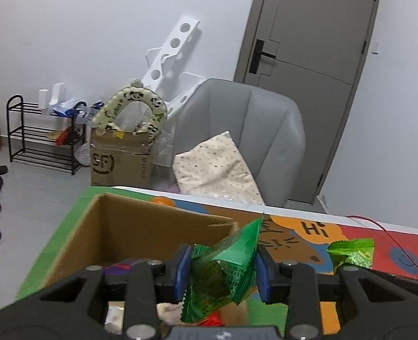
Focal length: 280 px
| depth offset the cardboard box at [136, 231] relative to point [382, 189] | -1.04 m. |
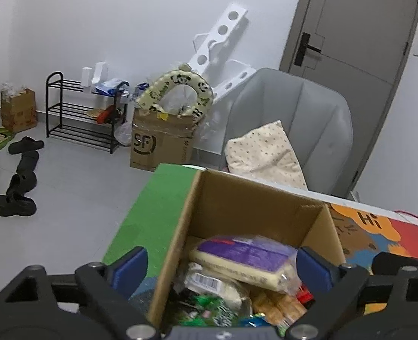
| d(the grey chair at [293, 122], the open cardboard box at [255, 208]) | 0.80 m. |
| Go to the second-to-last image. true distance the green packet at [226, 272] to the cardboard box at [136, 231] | 0.20 m. |
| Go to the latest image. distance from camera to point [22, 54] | 1.88 m. |
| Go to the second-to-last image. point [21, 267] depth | 1.05 m. |
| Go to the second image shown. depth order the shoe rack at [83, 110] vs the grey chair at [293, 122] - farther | The shoe rack. |
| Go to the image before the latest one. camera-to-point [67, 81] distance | 1.78 m. |
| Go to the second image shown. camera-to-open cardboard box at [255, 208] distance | 0.33 m. |
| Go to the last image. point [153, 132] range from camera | 1.70 m. |
